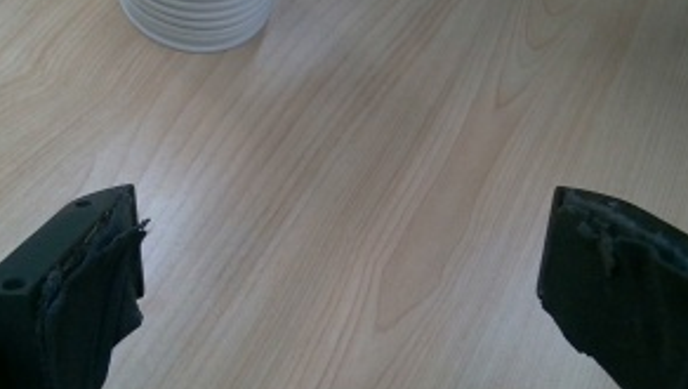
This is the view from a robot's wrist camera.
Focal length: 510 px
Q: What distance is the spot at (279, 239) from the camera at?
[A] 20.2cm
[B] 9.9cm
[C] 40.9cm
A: A
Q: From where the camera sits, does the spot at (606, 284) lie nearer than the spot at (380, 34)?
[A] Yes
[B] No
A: A
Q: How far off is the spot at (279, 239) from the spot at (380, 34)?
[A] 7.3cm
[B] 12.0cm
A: B
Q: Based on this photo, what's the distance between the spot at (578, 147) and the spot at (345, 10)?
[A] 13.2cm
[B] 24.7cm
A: A
